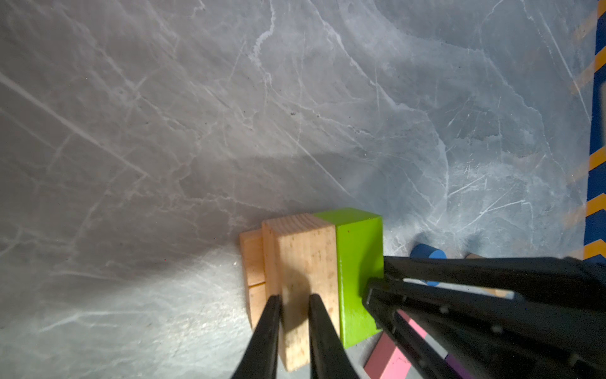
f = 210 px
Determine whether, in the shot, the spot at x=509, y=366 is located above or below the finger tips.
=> below
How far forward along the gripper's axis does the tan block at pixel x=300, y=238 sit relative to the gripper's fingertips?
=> 1.3 centimeters
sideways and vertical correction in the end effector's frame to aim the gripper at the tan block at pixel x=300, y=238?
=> 0.3 centimeters to the right, then 2.6 centimeters up
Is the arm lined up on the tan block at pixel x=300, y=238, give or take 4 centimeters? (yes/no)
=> yes
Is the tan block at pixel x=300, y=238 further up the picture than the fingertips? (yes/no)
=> yes
